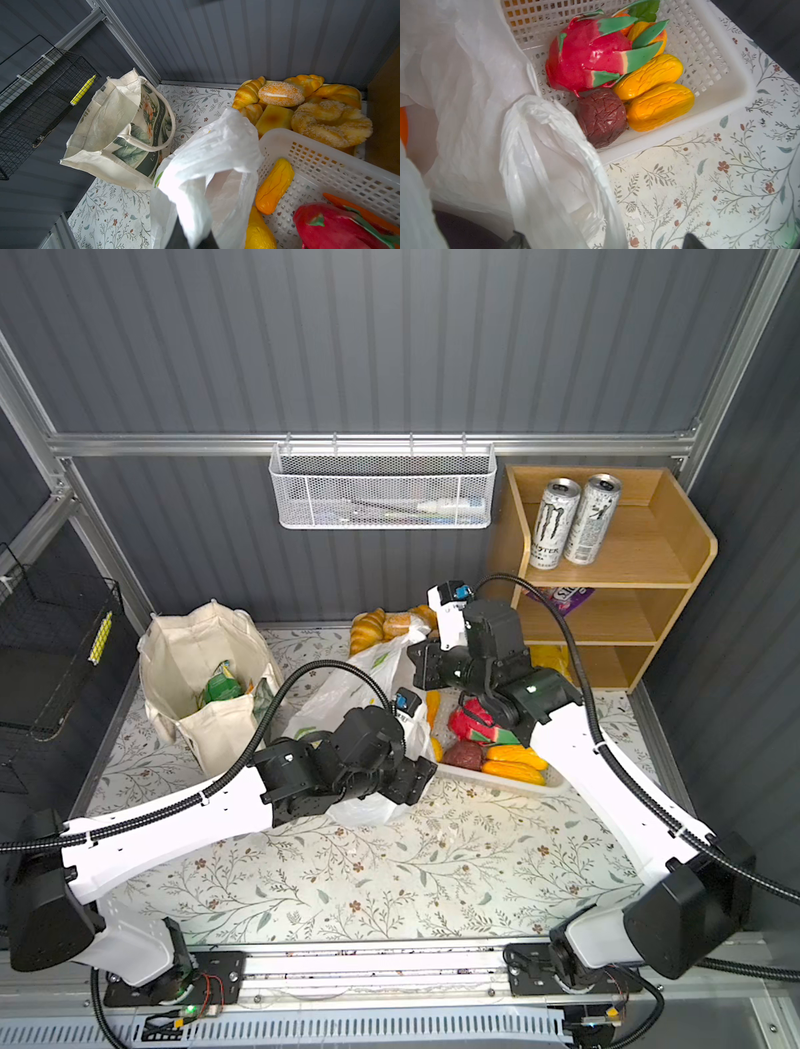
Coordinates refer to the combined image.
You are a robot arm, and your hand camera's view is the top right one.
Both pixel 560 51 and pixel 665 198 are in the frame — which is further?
pixel 665 198

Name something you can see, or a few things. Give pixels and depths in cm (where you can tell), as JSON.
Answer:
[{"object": "bag", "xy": [559, 181]}, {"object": "red dragon fruit", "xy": [585, 59], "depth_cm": 27.3}, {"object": "wrinkled dark red fruit", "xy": [601, 118], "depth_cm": 26.6}, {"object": "basket", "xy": [748, 88], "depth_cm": 26.5}]

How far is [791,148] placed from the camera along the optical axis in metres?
0.369

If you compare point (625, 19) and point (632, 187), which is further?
point (632, 187)

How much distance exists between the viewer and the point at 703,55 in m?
0.318

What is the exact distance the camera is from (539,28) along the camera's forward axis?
34.5 cm

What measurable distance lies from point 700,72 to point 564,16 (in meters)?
0.231

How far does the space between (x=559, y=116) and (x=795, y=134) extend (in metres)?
0.450

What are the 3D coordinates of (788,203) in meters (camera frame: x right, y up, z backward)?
(0.295, -0.117, -0.334)

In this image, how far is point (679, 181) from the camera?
32.4 cm

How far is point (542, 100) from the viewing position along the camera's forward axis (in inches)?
5.07

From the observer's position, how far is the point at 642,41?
1.045ft

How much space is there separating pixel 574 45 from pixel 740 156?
31.1 cm

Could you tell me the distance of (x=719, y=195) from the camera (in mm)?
324

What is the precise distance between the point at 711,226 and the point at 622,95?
21.8 centimetres

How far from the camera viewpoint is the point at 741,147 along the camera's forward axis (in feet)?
1.174

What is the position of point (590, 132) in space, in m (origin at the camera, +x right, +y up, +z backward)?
(-0.012, -0.009, -0.268)

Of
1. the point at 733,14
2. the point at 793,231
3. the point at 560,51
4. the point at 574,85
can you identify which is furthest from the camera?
the point at 733,14
